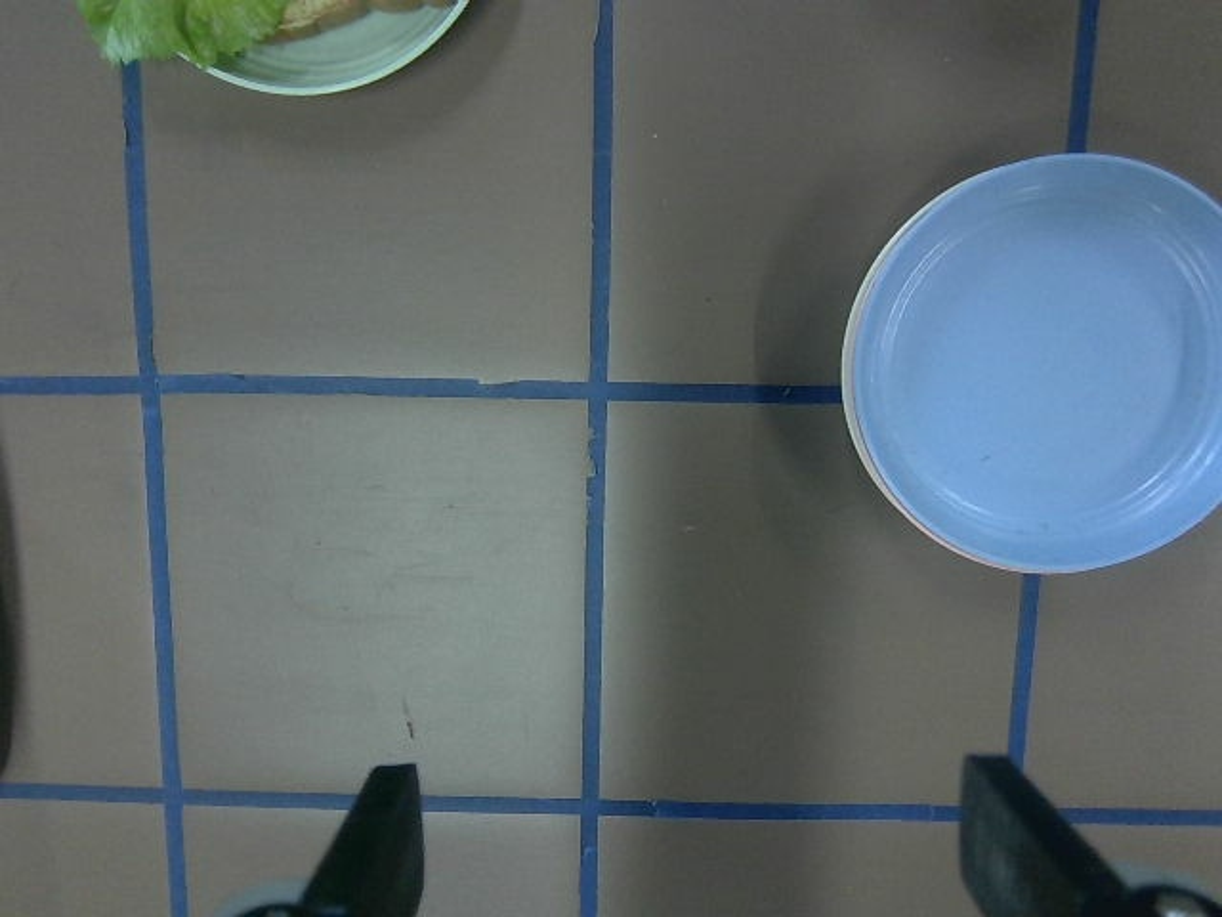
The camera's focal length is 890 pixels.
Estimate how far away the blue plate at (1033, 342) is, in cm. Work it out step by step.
Real span ≈ 20.2 cm
Edge pixels: (1032, 161), (1032, 570)
Span in the image = 570 − 161 = 409 px
Distance from the camera = focal length × real span ÷ span in the image = 890 × 20.2 ÷ 409 = 44.0 cm
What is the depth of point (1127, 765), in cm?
50.4
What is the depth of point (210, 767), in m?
0.51
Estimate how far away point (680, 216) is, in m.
0.46
